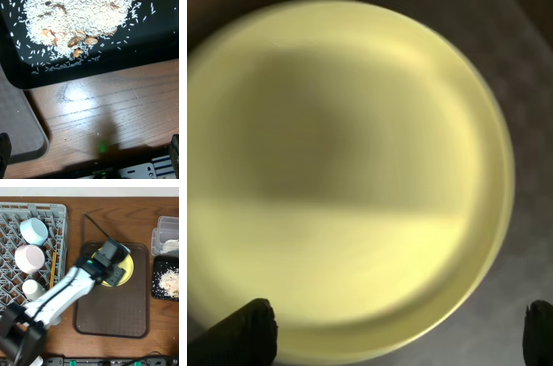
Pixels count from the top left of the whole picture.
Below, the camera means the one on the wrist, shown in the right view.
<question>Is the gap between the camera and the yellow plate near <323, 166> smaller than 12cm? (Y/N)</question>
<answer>N</answer>
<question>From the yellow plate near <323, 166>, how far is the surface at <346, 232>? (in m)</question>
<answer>~0.039m</answer>
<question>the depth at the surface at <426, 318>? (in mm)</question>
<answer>Maybe 201mm.</answer>
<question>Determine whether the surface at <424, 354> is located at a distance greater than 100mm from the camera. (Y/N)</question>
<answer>Y</answer>
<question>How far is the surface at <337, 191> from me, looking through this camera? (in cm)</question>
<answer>Somewhere near 21.2cm.</answer>
